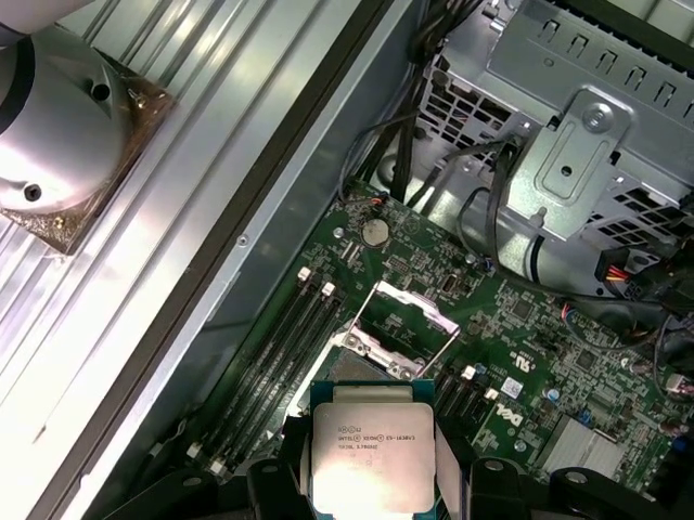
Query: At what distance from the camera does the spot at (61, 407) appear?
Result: 341 millimeters.
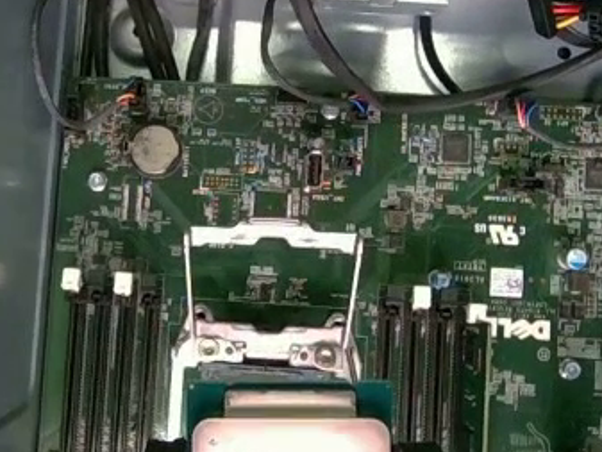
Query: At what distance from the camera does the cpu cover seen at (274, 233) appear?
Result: 282 millimeters.
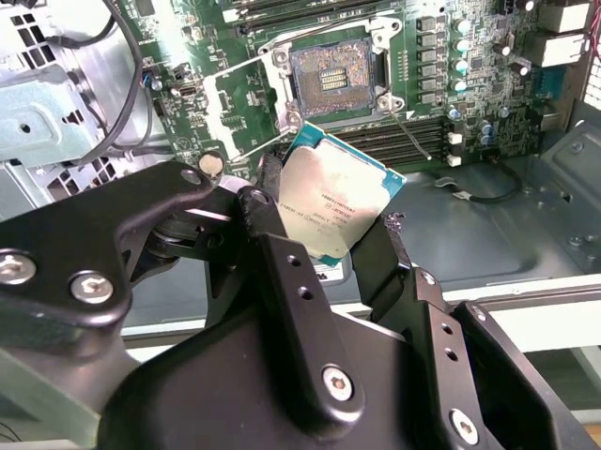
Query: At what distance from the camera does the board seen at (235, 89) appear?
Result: 287 millimeters.
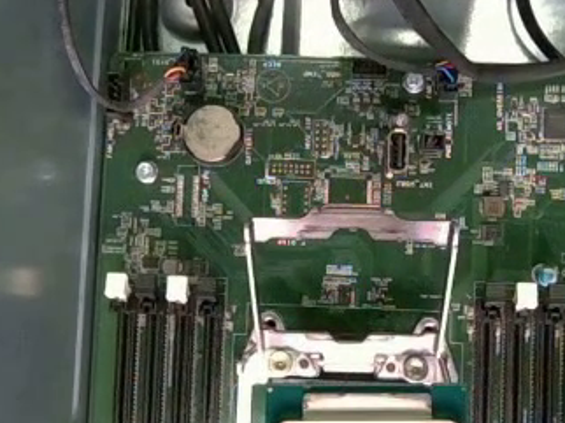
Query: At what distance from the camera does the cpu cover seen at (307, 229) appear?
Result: 235 millimeters.
